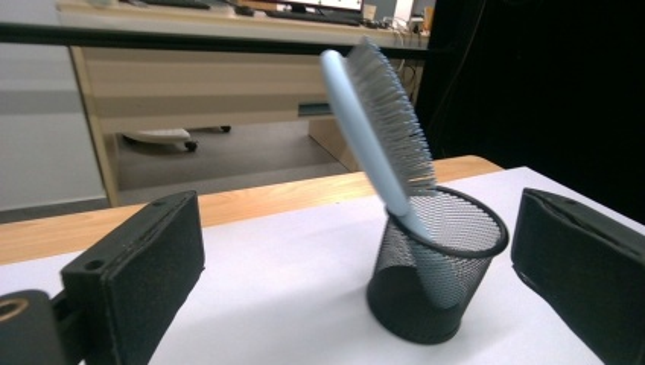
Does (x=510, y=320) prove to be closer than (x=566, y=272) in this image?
No

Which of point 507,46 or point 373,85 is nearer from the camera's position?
point 373,85

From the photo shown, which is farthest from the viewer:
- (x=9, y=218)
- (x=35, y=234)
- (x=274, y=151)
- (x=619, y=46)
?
(x=274, y=151)

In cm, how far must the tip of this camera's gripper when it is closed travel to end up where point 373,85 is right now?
10.4

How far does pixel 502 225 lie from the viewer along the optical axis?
241 mm

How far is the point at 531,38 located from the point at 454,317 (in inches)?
55.36

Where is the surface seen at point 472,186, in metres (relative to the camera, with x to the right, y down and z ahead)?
(0.229, 0.006, 0.507)

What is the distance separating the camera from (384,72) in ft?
0.618

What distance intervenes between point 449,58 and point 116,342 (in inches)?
58.39

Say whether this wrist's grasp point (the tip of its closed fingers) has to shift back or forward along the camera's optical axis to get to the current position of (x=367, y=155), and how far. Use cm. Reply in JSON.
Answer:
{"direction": "forward", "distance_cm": 7.5}

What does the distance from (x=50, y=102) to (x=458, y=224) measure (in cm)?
128.1

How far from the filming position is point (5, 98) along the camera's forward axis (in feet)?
3.240

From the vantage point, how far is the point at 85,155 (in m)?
1.169

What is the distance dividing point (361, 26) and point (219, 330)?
5.218 feet

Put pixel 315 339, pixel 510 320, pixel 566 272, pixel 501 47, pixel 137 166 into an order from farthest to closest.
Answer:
pixel 137 166 → pixel 501 47 → pixel 510 320 → pixel 315 339 → pixel 566 272

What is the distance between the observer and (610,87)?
1.067 m

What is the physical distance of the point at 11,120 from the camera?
102.0 centimetres

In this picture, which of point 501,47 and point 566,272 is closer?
point 566,272

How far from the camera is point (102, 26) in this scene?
3.254ft

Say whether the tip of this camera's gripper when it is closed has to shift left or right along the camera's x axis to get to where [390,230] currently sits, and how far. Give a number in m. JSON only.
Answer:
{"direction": "right", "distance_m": 0.040}

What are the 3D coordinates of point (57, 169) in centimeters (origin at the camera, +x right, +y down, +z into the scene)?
(-93.2, -4.5, 114.6)

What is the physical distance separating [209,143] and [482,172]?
1693 millimetres

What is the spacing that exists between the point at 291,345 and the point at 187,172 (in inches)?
61.28

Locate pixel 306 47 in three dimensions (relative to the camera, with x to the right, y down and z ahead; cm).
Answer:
(-5.4, -42.9, 105.1)

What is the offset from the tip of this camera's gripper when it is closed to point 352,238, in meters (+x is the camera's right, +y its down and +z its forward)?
(0.022, 0.054, 0.251)

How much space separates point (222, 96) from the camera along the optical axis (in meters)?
1.325

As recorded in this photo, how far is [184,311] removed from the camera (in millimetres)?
258
